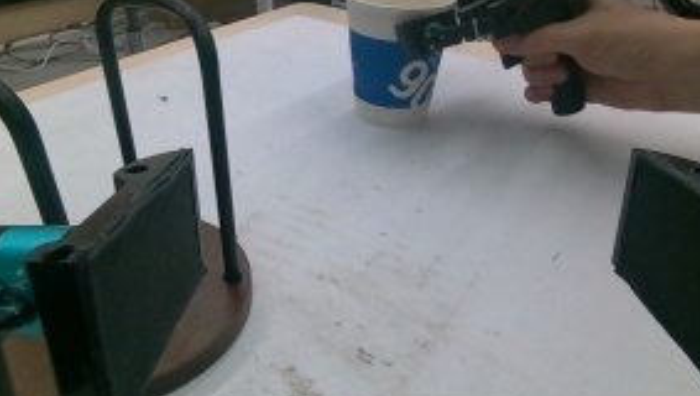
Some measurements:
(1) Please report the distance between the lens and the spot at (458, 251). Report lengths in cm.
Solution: 28.8
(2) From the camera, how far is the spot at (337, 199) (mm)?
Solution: 325
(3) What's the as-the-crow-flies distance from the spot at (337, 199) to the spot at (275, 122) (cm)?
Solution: 10.9
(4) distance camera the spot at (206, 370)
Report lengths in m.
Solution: 0.222
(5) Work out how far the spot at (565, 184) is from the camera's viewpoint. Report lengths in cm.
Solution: 34.6
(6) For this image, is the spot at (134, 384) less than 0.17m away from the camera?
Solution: yes
